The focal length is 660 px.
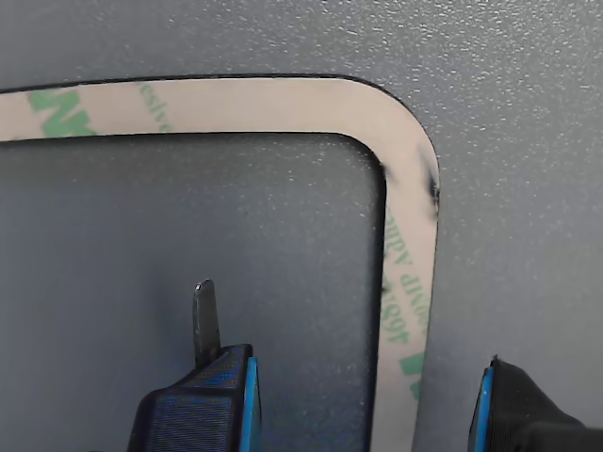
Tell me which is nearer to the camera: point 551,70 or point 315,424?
point 551,70

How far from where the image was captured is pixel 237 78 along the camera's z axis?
0.125 m

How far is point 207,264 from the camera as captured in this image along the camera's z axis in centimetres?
14.6

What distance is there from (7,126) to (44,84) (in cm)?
1.3

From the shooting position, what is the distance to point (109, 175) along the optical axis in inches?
5.42

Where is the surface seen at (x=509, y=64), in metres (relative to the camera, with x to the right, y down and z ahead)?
(0.042, -0.037, 0.127)

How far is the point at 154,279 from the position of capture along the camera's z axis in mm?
148

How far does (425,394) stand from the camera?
0.160 m

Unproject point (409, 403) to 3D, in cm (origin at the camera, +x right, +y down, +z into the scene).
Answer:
(2.4, 4.1, 15.7)

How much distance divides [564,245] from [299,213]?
0.207 feet

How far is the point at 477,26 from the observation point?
0.407ft

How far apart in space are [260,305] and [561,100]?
0.084m

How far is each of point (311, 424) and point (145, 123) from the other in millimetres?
88

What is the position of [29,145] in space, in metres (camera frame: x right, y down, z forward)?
(-0.065, -0.022, 0.134)

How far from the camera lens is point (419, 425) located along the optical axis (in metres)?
0.164

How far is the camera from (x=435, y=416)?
16.3 cm

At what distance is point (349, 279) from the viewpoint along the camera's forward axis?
0.148 meters

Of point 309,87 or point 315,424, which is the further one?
point 315,424

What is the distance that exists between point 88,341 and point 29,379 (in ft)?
0.086

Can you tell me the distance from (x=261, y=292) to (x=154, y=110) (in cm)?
4.9
